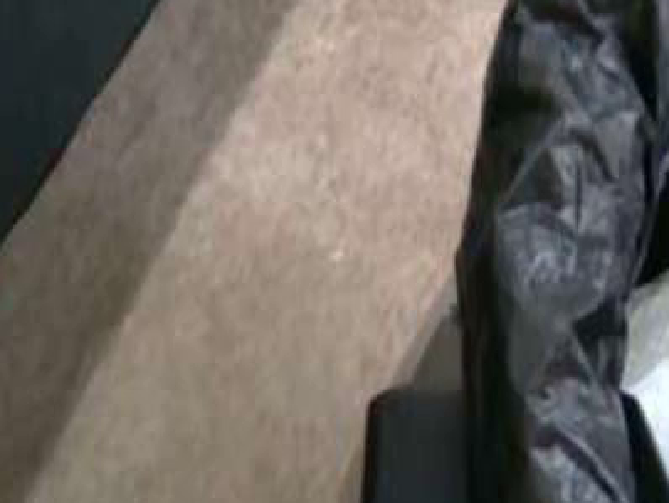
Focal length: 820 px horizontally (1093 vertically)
I want to know how far the spot at pixel (651, 338) is from the camera. (Unit: inches) Leave out the unit.
5.3

Which is nearer in depth, the spot at pixel (331, 47) or the spot at pixel (263, 335)?
spot at pixel (263, 335)

So which is further, the spot at pixel (276, 125) or the spot at pixel (204, 407)?
spot at pixel (276, 125)

Estimate depth: the spot at pixel (232, 421). (Unit: inches) Leave out the unit.
17.4

How far is it from the spot at pixel (204, 407) over to the spot at pixel (232, 421)? (Unit: inches) Leave out the unit.
0.6

